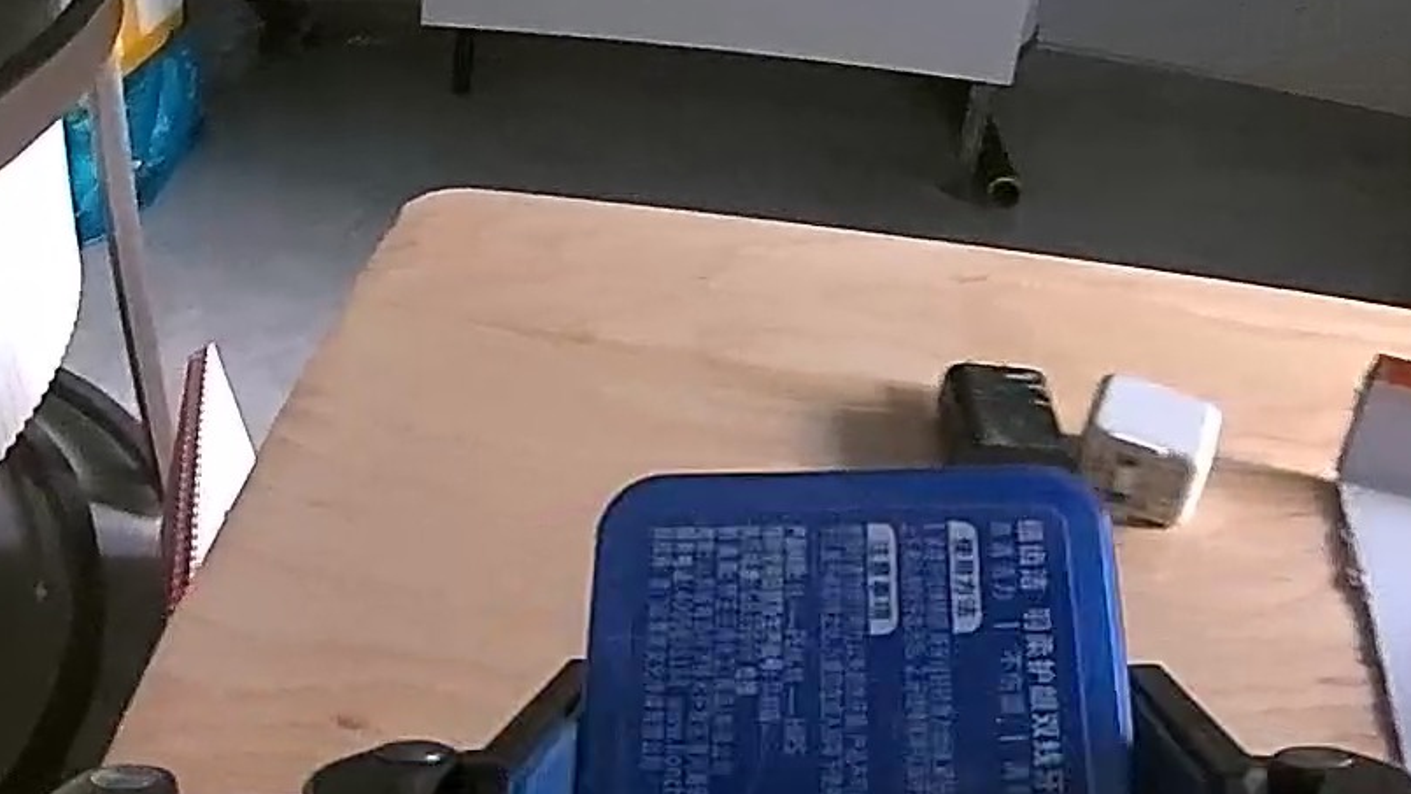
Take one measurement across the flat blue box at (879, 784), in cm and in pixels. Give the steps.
True size ≈ 5.2 cm
Edge pixels: (574, 787), (1127, 783)
Size in pixels = sqrt((1127 - 574)^2 + (787 - 783)^2) = 553 px
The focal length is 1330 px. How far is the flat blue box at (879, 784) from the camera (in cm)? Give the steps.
Distance from the camera = focal length * true size / size in pixels = 1330 * 5.2 / 553 = 12.5 cm
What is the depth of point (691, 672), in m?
0.126
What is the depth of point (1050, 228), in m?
1.282
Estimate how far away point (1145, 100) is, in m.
1.554
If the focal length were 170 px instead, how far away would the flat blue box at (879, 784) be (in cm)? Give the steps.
Distance from the camera = focal length * true size / size in pixels = 170 * 5.2 / 553 = 1.6 cm
